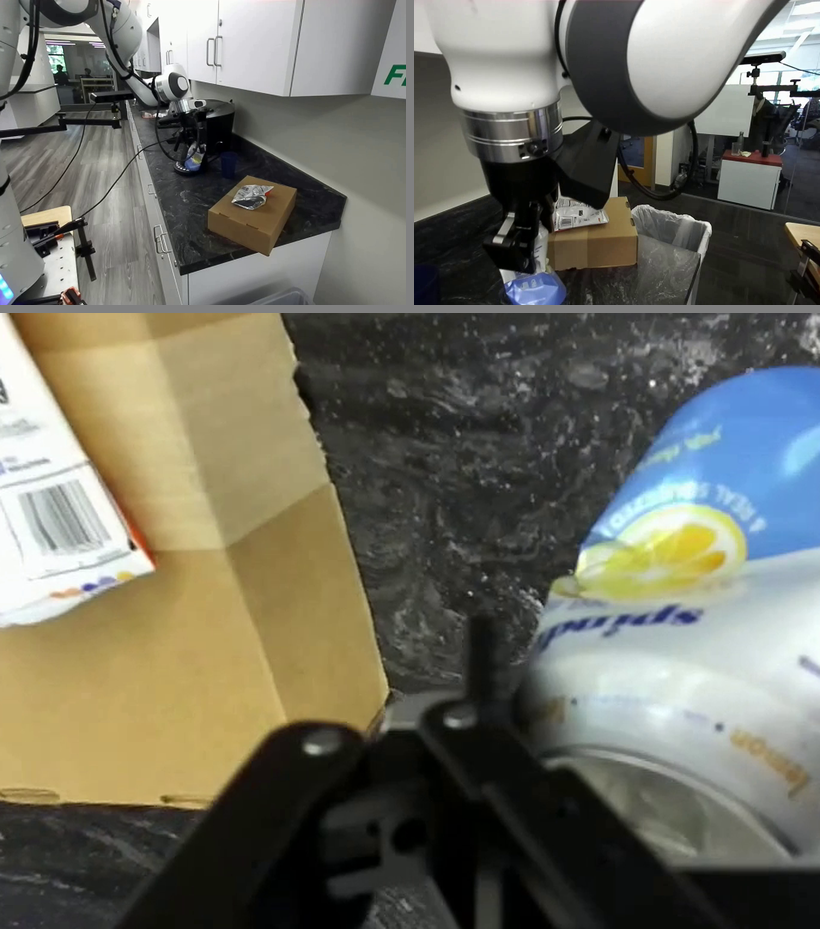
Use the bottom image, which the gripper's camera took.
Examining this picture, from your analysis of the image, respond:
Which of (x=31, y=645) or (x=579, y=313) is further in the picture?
(x=31, y=645)

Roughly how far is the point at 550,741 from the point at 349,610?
275mm

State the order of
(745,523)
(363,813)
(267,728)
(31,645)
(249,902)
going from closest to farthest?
(249,902), (363,813), (745,523), (267,728), (31,645)

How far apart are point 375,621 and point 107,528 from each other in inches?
5.47

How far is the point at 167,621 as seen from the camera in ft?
1.183

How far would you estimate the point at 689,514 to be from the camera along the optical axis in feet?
0.570

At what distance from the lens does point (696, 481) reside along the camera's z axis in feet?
0.581

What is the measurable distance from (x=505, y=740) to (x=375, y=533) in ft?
0.957

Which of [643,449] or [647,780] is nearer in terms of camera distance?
[647,780]

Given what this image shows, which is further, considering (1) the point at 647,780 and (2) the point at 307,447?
(2) the point at 307,447

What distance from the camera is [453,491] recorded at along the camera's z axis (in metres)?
0.377

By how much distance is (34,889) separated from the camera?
566 millimetres

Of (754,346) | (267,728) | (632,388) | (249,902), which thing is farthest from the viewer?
(267,728)

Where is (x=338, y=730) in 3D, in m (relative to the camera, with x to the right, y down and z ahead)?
(-0.009, 0.015, 0.120)

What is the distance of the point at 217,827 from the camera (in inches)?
4.03

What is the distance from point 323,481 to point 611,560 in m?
0.228

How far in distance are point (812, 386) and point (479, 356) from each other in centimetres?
18.6

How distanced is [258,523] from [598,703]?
240mm

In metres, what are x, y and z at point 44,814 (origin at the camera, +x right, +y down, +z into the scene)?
(-0.223, 0.119, 0.577)

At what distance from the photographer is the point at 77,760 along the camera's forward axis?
16.72 inches

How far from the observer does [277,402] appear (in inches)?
14.17

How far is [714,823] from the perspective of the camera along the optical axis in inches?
4.99

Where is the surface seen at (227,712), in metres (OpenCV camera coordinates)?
(-0.075, 0.037, 0.375)
